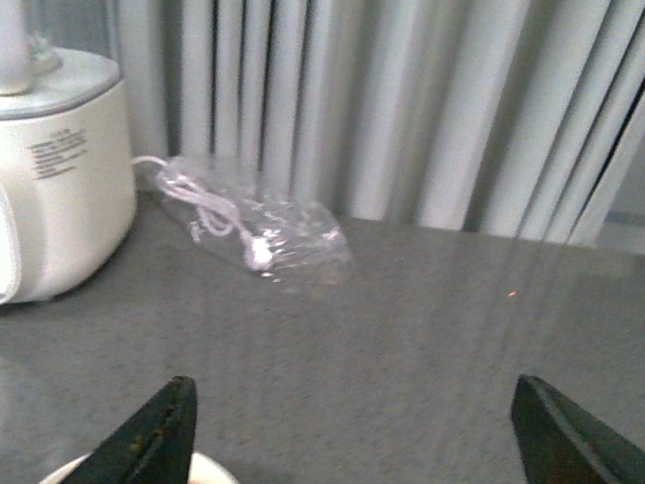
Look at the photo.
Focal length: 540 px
Of the spot at (544, 198) and the spot at (128, 201), the shallower in depth is the spot at (128, 201).
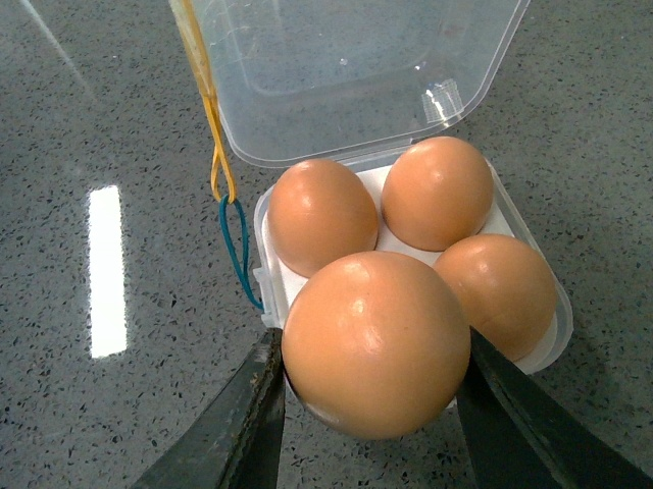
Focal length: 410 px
Of the spot at (559, 391) and the spot at (132, 85), the shallower in depth is the spot at (559, 391).
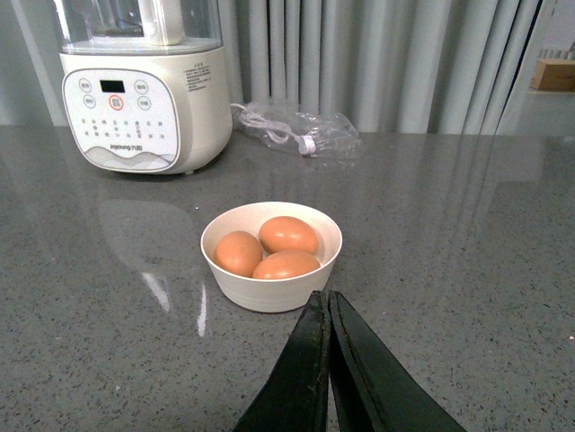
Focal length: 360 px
Of the spot at (136, 75) and the spot at (134, 395), the shallower in depth is the spot at (134, 395).
